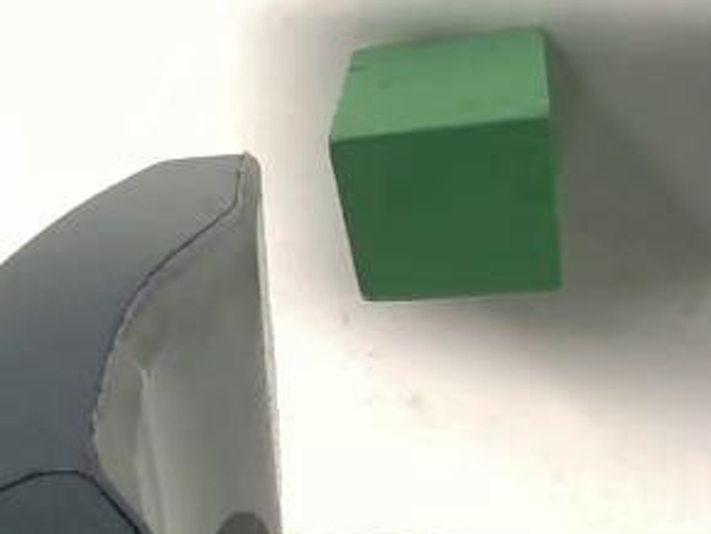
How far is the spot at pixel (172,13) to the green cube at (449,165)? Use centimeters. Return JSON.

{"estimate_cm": 7.4}

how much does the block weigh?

Can't tell the block's weight from a photo.

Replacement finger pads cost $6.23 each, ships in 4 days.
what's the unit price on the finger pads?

$6.23 each

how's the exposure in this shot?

Overexposed, with blown-out white areas

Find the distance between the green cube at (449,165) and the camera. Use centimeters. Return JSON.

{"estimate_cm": 17.7}

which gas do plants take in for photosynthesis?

Carbon dioxide

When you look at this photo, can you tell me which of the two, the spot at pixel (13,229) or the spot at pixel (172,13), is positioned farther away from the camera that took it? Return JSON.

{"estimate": "spot at pixel (13,229)"}

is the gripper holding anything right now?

No, it doesn't appear to be holding anything.

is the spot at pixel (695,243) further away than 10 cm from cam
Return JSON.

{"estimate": true}

